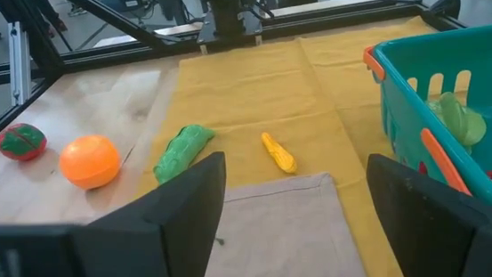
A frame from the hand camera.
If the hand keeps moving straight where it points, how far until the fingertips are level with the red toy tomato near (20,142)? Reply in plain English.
That'd be 21 centimetres.

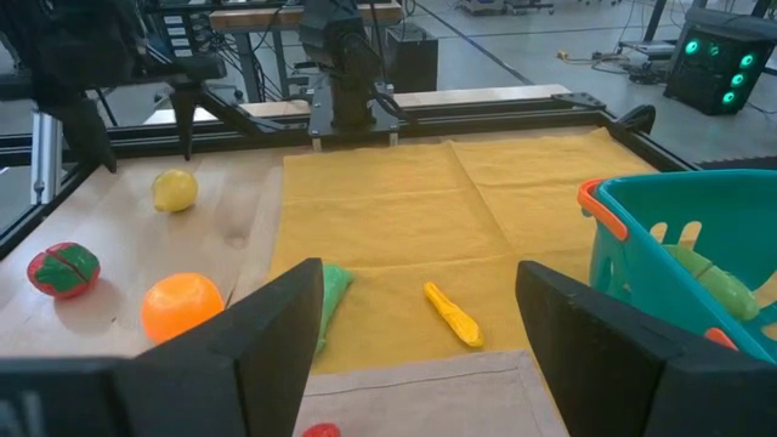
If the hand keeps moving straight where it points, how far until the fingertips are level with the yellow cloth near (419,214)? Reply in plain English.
That'd be 29 centimetres.

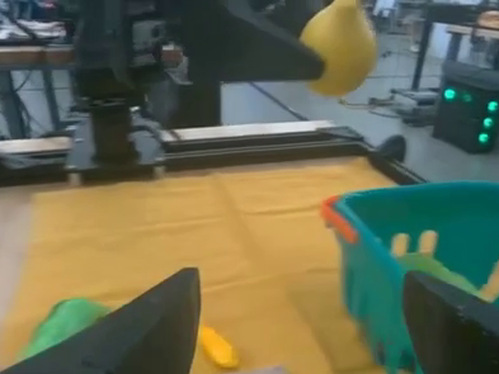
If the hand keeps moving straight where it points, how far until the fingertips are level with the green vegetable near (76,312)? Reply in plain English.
That'd be 16 centimetres.

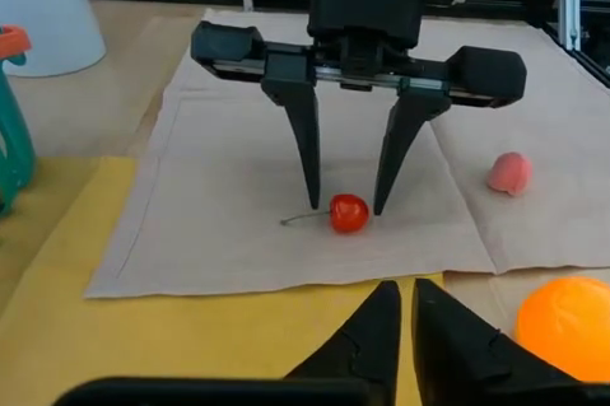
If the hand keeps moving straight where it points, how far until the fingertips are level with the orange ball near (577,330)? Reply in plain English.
That'd be 6 centimetres.

